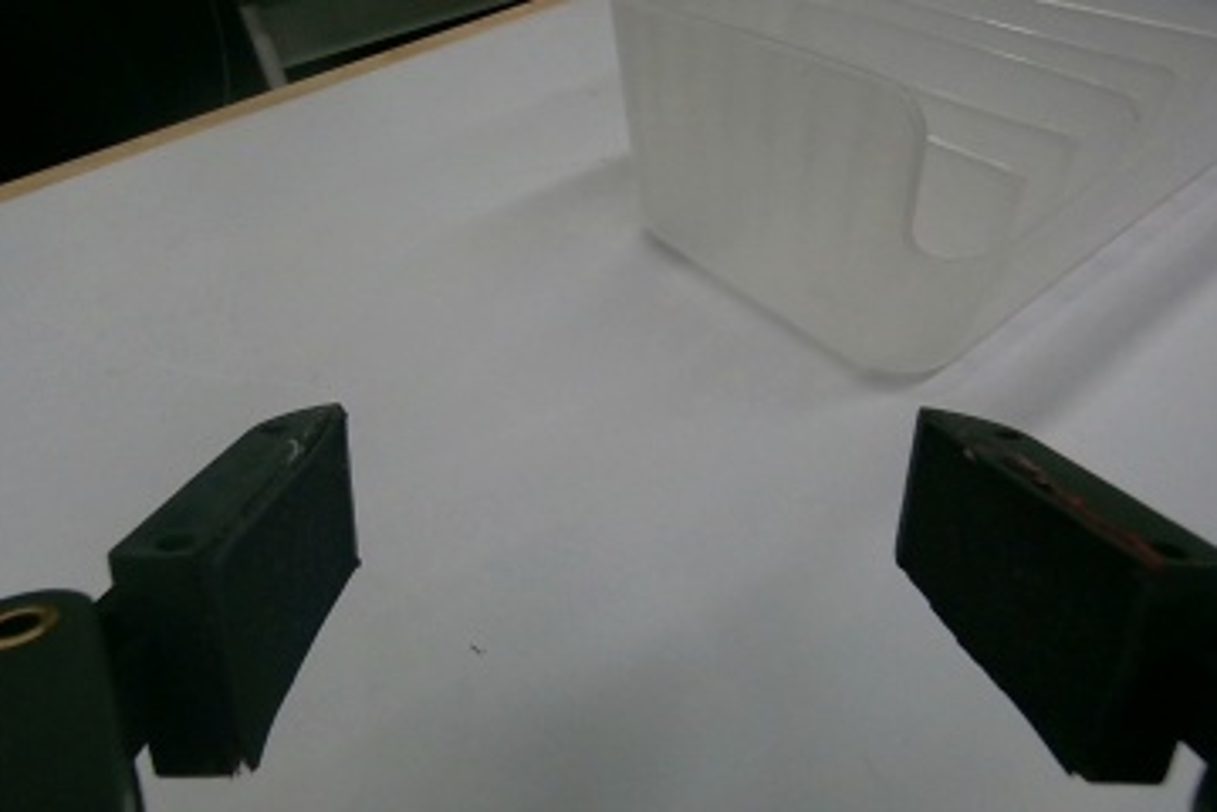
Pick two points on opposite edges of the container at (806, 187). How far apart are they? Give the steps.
Actual size ≈ 19.0 cm
Opposite edges: (640, 187), (1174, 187)
Apparent size = 1174 - 640 = 534 px
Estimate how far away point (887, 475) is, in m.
0.206
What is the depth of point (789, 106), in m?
0.197
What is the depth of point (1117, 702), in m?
0.067
